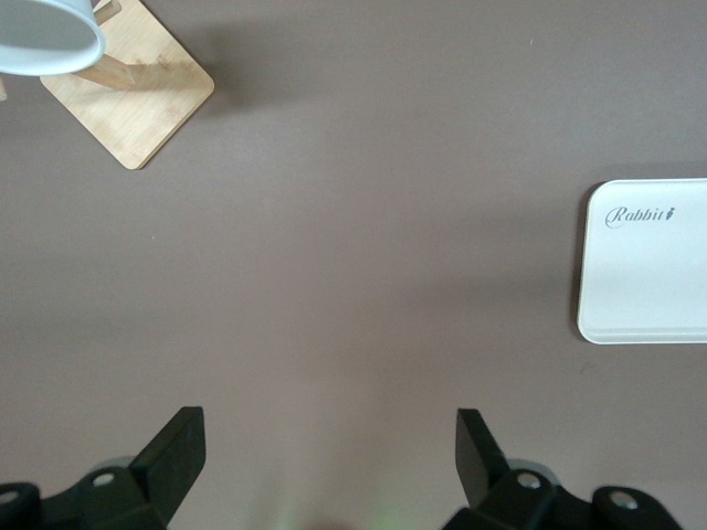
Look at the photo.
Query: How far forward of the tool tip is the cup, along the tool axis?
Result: 6.8 inches
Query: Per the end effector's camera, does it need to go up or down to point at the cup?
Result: up
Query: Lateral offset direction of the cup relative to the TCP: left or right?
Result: left
